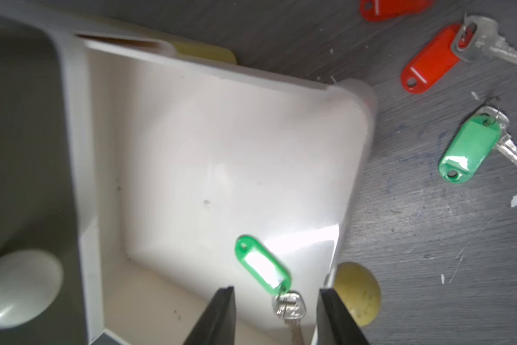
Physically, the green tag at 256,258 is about 4.9 cm in length.
